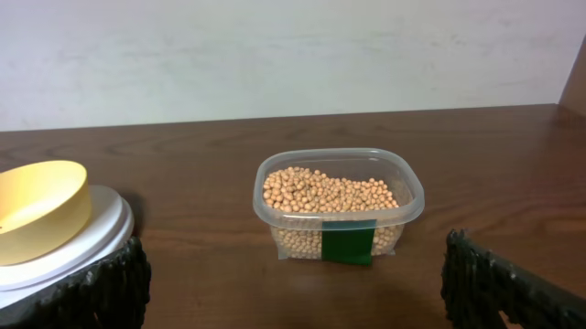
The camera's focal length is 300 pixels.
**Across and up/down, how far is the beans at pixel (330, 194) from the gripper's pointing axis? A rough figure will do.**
To center the beans at pixel (330, 194) on the tool axis, the gripper moves 0.04m to the right and 0.08m down.

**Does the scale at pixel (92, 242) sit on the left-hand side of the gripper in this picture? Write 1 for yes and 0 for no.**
1

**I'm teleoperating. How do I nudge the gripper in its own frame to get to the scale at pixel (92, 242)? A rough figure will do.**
Go 0.19m to the left, 0.12m down and 0.16m forward.

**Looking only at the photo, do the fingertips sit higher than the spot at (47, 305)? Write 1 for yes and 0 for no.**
1.

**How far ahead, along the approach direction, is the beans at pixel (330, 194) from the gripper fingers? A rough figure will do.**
0.19m ahead.

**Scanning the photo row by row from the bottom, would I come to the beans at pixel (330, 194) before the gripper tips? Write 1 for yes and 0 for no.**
0.

